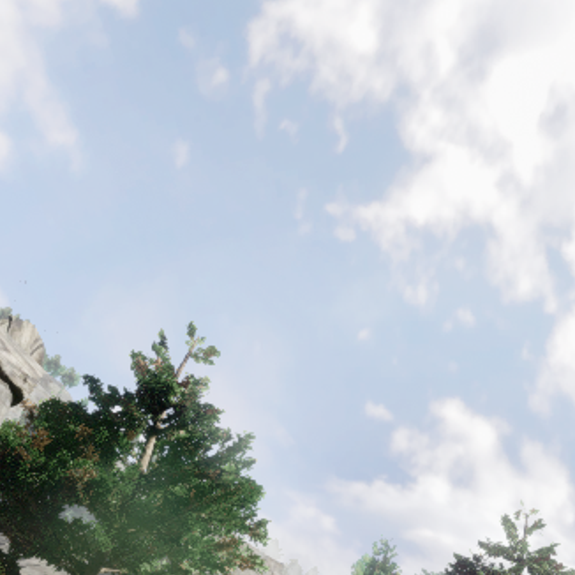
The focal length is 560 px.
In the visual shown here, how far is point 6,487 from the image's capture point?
674 cm

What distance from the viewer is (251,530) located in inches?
335

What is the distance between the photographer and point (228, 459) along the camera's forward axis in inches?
311

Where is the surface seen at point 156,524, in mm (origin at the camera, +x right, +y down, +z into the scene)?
(-1774, 3235, 7349)

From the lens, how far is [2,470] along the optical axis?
21.5ft

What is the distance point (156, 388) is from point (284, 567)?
18634 mm

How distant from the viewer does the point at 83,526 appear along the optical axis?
21.6ft

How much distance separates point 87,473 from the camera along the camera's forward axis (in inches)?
259

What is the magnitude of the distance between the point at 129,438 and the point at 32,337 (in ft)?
10.0

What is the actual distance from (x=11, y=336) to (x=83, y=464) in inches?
74.8

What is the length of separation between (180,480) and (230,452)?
105cm

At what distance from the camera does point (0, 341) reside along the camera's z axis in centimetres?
483

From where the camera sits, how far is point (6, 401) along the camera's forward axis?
15.6 ft

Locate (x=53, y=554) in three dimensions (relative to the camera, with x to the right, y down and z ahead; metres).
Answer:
(-2.93, 3.37, 6.82)

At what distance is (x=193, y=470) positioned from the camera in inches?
315

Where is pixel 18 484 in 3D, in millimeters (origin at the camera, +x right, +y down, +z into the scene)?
(-3179, 2360, 6573)

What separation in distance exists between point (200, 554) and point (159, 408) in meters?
2.14
